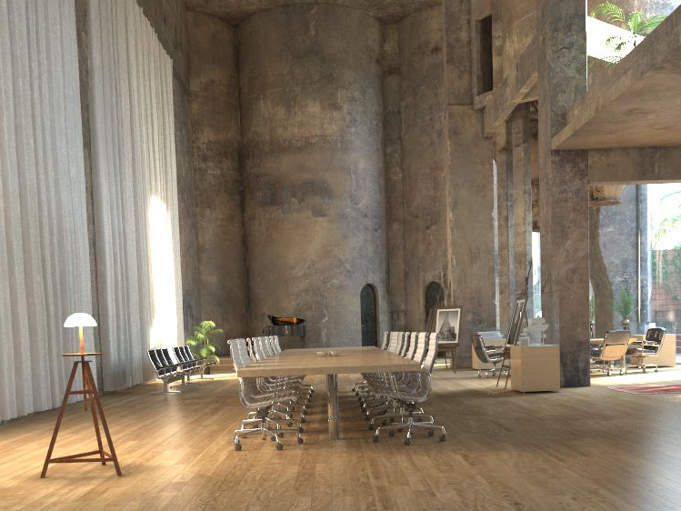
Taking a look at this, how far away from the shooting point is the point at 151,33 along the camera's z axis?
20859 millimetres

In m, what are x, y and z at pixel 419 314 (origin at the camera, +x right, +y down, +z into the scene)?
(2.73, 2.02, 27.67)

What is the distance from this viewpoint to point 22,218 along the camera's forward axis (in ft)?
36.9

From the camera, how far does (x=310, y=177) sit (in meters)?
26.9

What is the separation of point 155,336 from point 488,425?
12.1 m

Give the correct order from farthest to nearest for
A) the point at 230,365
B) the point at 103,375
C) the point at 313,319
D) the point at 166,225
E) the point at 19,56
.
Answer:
the point at 313,319, the point at 230,365, the point at 166,225, the point at 103,375, the point at 19,56

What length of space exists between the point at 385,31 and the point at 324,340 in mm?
11038

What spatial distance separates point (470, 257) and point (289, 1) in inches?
461

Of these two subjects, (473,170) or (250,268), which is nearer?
(473,170)

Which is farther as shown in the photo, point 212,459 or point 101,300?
point 101,300

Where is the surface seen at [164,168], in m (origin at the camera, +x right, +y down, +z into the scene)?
(-4.52, -2.17, 21.16)

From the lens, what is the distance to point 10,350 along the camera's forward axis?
10251 millimetres

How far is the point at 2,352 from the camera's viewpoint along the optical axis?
9975mm

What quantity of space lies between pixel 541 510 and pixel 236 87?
25941mm

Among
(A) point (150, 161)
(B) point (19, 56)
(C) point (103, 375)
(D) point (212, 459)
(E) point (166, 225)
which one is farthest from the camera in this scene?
(E) point (166, 225)

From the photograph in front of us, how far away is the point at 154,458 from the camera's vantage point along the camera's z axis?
687 centimetres

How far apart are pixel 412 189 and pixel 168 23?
9.40 m

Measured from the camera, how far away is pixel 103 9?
1630 cm

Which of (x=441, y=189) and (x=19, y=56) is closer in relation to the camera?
(x=19, y=56)

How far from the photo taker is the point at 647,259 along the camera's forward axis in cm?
2940

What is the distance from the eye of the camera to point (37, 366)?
36.3ft

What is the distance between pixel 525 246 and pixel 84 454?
575 inches

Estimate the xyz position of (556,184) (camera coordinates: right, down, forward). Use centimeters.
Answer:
(351, -113, 1334)
